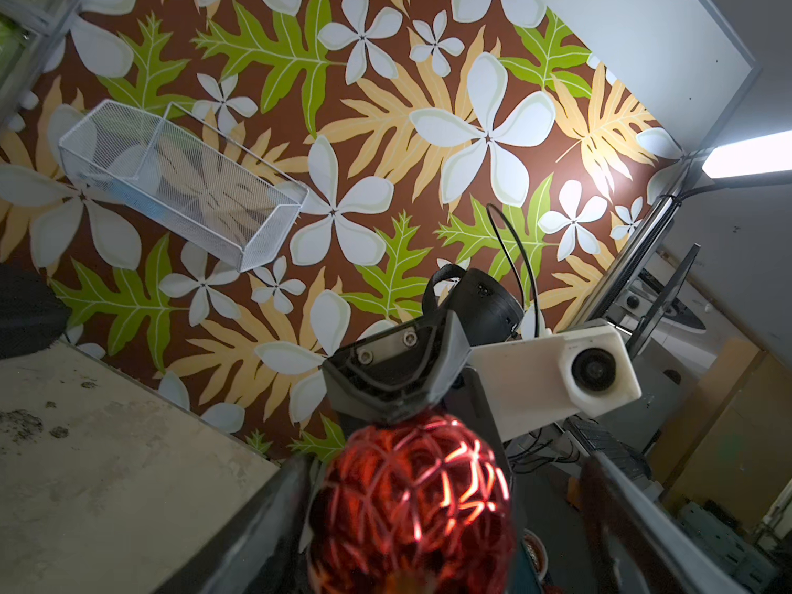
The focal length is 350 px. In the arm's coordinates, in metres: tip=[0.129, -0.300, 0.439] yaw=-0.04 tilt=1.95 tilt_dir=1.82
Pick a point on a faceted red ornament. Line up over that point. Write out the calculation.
Faceted red ornament: at (409, 511)
Spot straight below the gripper: (447, 475)
Error right in the picture ≈ -0.007 m
Error up in the picture ≈ -0.012 m
Picture right, in the arm's axes = (cos(yaw), sin(yaw)) = (cos(-0.04), sin(-0.04)) = (0.999, -0.040)
Picture up, in the arm's axes = (-sin(yaw), cos(yaw)) = (0.040, 0.999)
Move = error right × picture right + error up × picture up = -0.007 × (0.999, -0.040) + (-0.012) × (0.040, 0.999) = (-0.007, -0.012) m
New position = tip + move = (0.129, -0.300) + (-0.007, -0.012) = (0.122, -0.312) m
Length of the move = √((-0.007)² + (-0.012)²) = 0.014 m
Lined up before moving (within 0.02 m)? 0.014 < 0.02, so yes
